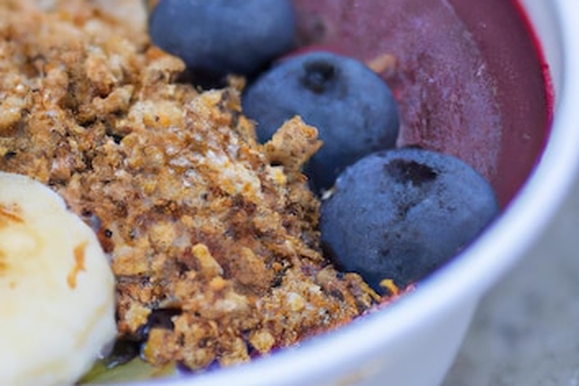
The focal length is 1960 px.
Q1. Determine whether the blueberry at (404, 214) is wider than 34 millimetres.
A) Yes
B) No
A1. B)

